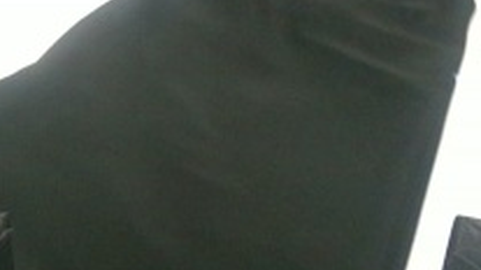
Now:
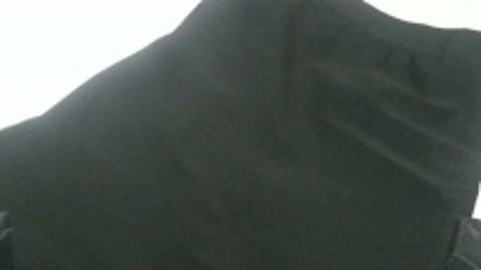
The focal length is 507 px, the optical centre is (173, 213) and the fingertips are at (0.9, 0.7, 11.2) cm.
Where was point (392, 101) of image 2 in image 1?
[366, 9]
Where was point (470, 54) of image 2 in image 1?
out of view
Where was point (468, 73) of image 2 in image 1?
out of view
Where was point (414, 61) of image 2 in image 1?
out of view
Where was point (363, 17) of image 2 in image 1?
out of view
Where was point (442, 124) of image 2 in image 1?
[416, 25]
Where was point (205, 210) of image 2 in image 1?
[195, 130]
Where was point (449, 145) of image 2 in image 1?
[424, 44]
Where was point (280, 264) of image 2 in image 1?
[268, 169]
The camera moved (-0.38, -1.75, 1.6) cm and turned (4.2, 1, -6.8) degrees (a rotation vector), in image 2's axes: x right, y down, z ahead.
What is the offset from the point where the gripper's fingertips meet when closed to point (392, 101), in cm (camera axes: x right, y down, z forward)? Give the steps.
Match in image 1: (366, 9)
Lens distortion: small
With the camera's turn undone = (366, 9) rotated by (-4.2, -1, 6.8) degrees = (371, 75)
Shift in y = 75 - 101 = -26 px
Pixels from centre = 75 - 213 = -138 px
Depth = (focal length × move down - pixels from centre × move ahead) / shift = (507 × (-1.75) - (-138) × 1.6) / (-26) = (-887.25 - (-220.8)) / (-26) = -666.45 / (-26) = 25.6 cm
Right of the camera = (x - centre x) × depth / focal length = (392 - 173) × 25.6 / 507 = 11.1 cm
Down from the camera = (y - centre y) × depth / focal length = (101 - 213) × 25.6 / 507 = -5.7 cm
Offset = (right, down, depth) - fingertips = (11.1, -5.7, 25.6) - (0.9, 0.7, 11.2) = (10.2, -6.4, 14.4) cm
Between the fingers? no
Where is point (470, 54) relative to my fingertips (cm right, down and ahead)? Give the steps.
Match in image 1: out of view, so can't triangulate
Estimated depth ≈ 25.1 cm
Right of the camera ≈ 14.9 cm
Down from the camera ≈ -7.9 cm
Offset = (right, down, depth) - fingertips = (14.9, -7.9, 25.1) - (0.9, 0.7, 11.2) = (14.0, -8.6, 13.9) cm
Between the fingers? no
